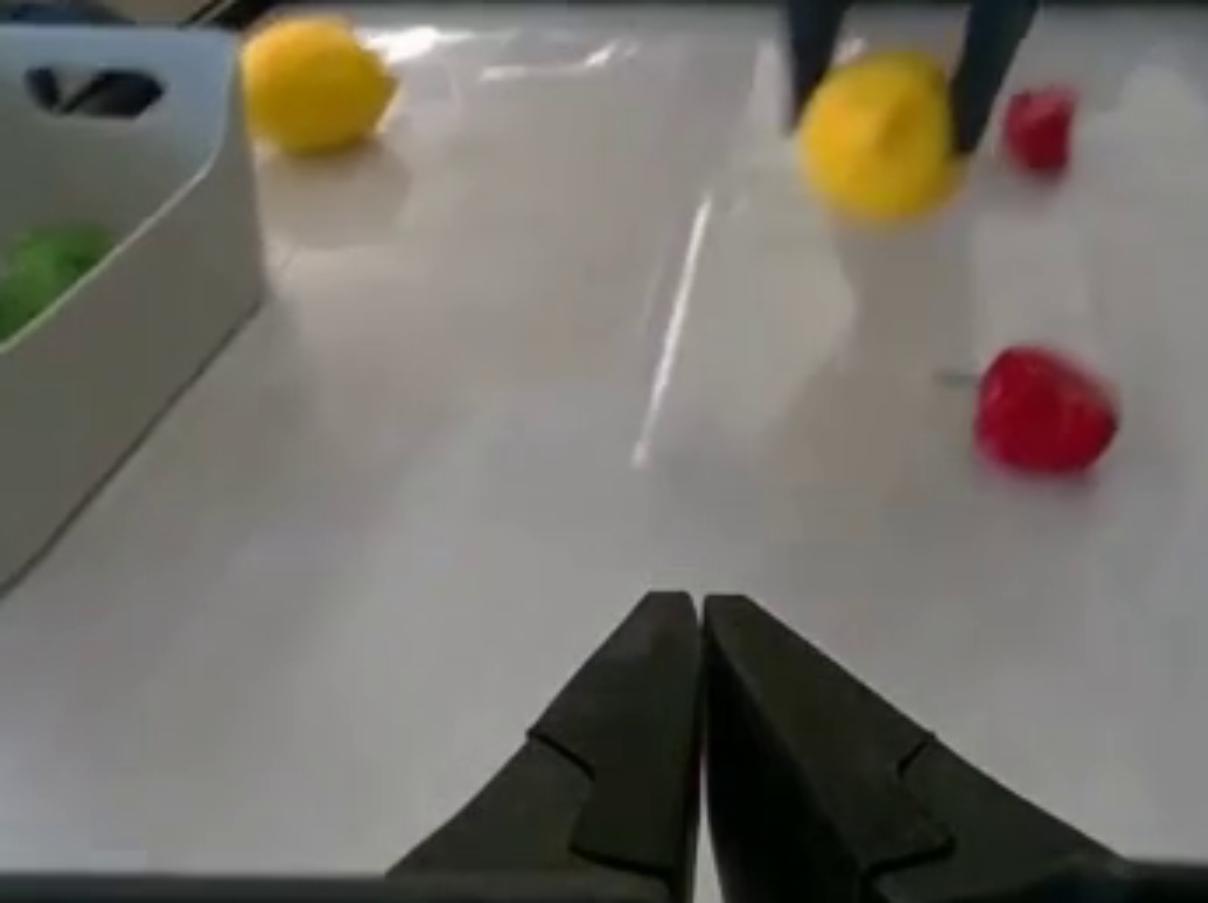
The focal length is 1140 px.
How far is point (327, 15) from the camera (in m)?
0.621
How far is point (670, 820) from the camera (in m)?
0.063
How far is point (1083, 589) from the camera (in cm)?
26.0
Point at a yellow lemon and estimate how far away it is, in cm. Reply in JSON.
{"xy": [877, 138], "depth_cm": 29.6}
